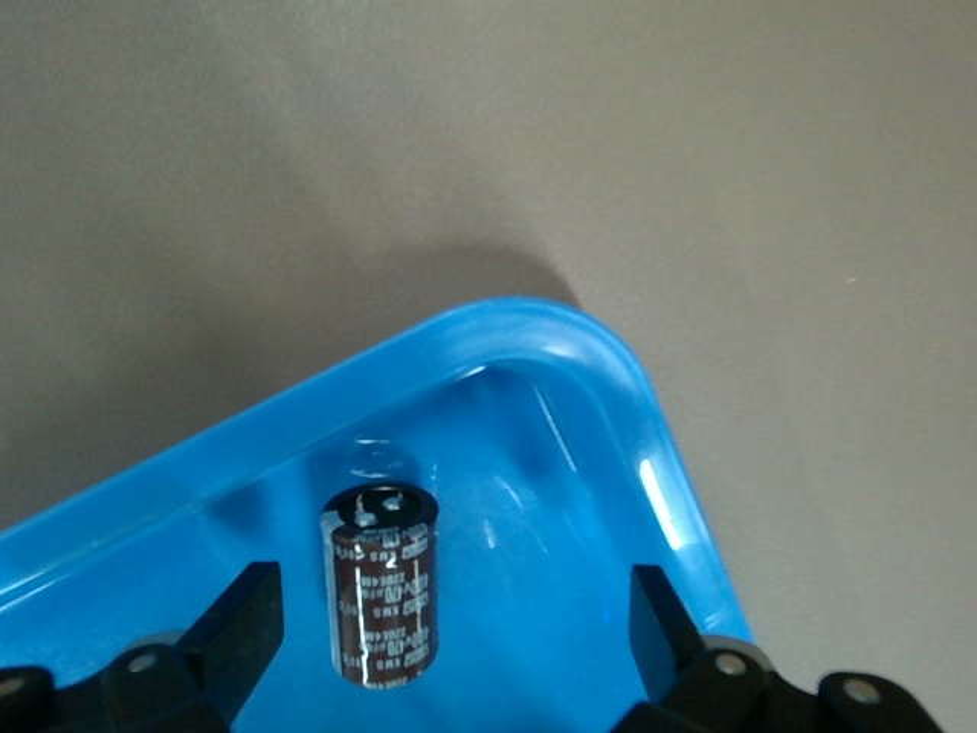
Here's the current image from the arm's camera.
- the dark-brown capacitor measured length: 5.4 centimetres
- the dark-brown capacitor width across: 2.8 centimetres
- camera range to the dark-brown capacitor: 14.7 centimetres
